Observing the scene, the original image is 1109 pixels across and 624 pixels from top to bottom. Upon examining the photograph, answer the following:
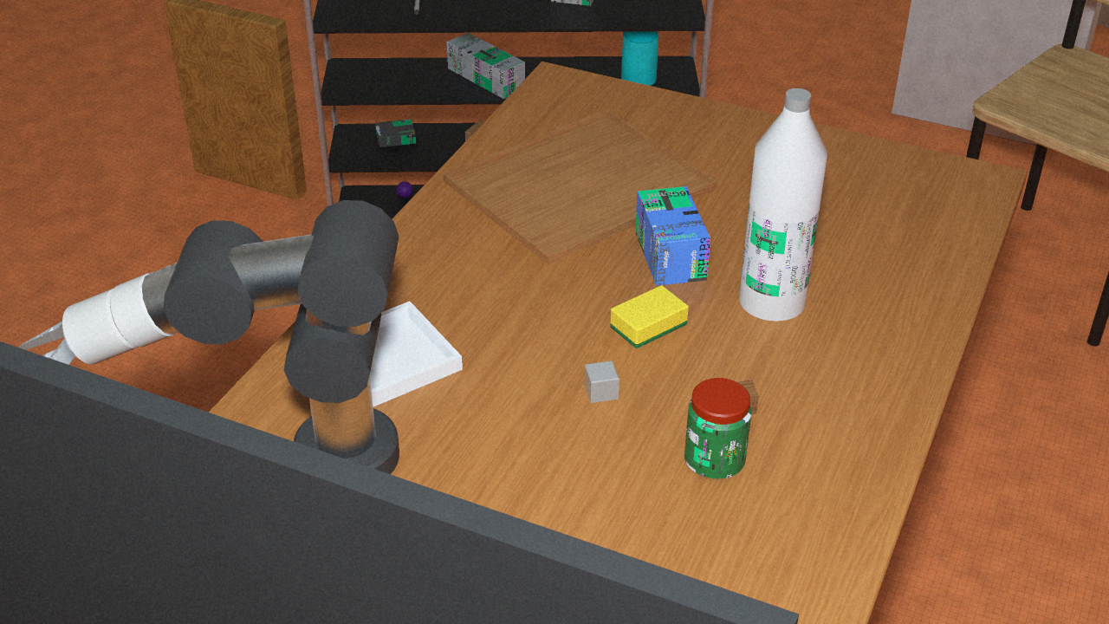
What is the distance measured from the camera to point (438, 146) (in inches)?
137.40

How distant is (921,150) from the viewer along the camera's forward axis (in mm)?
2176

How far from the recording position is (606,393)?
1.72m

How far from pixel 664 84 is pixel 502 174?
4.394ft

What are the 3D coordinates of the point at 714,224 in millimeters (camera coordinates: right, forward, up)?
(227, 2019, 124)

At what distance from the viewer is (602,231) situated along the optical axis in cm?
198.1

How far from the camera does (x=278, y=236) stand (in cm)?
352.1

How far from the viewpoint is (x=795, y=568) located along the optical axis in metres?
1.52

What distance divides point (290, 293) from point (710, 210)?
2.560 feet

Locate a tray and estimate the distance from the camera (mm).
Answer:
[408,354], 1789 mm

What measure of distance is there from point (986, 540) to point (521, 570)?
2.14 m

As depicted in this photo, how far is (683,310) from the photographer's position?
182.0cm

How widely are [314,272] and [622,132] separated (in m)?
0.90

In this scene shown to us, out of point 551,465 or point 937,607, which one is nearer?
point 551,465

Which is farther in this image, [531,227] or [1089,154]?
[1089,154]

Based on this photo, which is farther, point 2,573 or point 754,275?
point 754,275

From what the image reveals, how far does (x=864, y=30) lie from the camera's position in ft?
14.38

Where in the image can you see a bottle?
(783, 213)

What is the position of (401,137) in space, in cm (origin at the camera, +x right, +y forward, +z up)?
(-37.5, 348.1, 42.8)
